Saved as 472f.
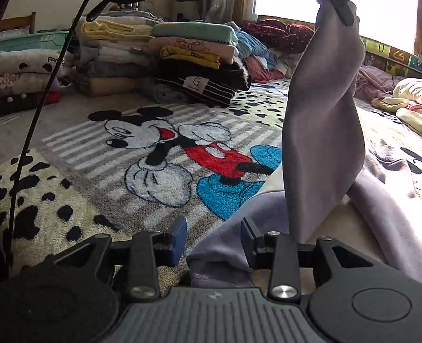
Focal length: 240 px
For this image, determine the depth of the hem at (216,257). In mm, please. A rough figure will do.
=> 151 mm
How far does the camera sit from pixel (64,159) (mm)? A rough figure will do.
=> 251 mm
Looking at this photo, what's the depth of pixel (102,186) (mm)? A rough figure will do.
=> 218 mm
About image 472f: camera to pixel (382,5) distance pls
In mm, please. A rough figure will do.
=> 1068 mm
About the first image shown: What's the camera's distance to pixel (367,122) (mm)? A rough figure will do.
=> 590 mm
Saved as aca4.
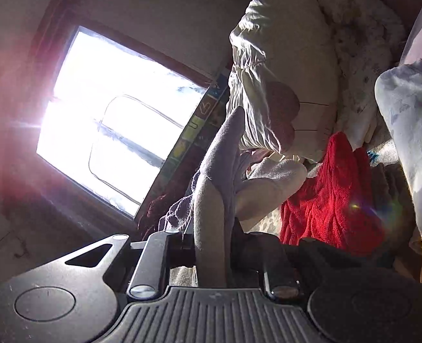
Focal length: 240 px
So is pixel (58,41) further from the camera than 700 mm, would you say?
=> yes
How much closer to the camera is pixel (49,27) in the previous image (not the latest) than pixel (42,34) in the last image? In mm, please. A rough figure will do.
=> 188 mm
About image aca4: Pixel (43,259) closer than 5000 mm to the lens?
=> yes
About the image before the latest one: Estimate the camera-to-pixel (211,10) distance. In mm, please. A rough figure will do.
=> 1635 mm
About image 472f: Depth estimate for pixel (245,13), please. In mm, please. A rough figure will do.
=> 1671 mm
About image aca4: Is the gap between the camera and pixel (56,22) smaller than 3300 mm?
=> yes
